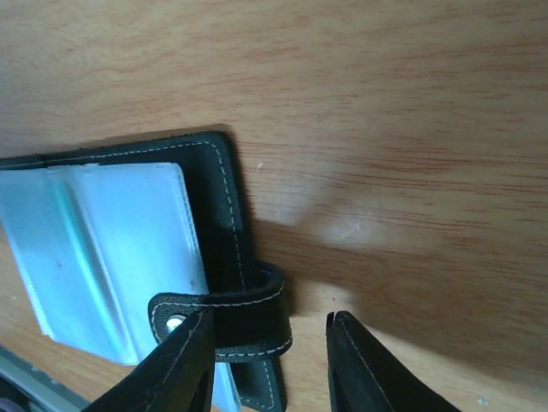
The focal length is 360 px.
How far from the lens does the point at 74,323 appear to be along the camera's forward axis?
169mm

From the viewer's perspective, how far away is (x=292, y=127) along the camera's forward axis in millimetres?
89

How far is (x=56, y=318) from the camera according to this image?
17.6cm

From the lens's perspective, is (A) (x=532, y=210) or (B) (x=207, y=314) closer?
(A) (x=532, y=210)

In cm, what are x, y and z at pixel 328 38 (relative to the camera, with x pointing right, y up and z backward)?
(1.2, 3.7, -7.7)

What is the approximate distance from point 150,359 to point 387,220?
60mm

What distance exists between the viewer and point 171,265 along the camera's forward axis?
11.4cm

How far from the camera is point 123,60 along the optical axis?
0.109 m

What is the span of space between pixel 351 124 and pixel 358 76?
0.41 inches

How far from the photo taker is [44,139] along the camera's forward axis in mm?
147

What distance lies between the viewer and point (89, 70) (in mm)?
118

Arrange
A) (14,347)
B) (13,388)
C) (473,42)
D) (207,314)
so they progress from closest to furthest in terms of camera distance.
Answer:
(473,42) → (207,314) → (14,347) → (13,388)

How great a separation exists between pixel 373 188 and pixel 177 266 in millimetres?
65

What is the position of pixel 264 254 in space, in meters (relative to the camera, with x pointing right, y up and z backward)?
(-0.003, -0.015, -0.109)

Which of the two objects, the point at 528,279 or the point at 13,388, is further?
the point at 13,388

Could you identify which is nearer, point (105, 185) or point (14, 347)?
point (105, 185)

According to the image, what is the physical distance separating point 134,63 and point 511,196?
10.6cm

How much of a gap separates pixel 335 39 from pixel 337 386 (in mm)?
82

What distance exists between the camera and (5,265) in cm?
22.0

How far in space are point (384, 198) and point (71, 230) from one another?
121 mm

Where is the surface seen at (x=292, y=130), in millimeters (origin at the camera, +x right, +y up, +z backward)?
(5, 19, -89)

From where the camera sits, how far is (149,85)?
107 millimetres

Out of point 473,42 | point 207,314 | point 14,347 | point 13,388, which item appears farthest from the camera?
point 13,388
